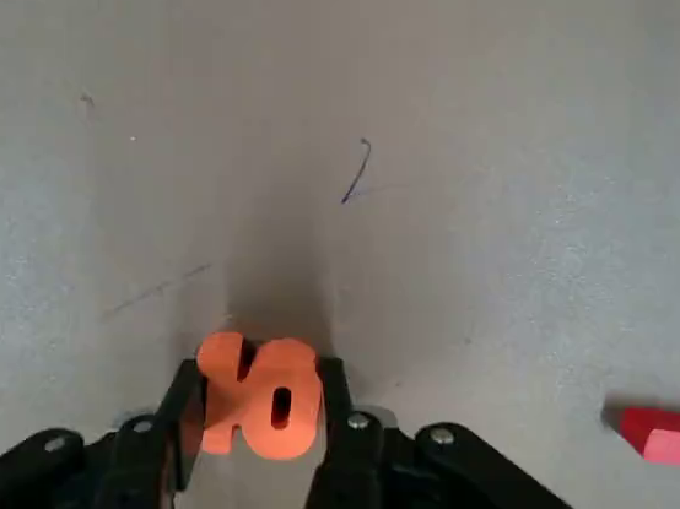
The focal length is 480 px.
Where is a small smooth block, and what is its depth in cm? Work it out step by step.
Pixel: (652, 429)
Edge pixels: (651, 409), (651, 461)
Size in the image = 461 − 409 = 52 px
Physical size ≈ 1.6 cm
Distance = focal length × physical size ÷ size in the image = 480 × 1.6 ÷ 52 = 14.8 cm
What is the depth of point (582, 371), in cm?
15.5
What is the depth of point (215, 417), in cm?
14.7
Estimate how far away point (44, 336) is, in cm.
15.9
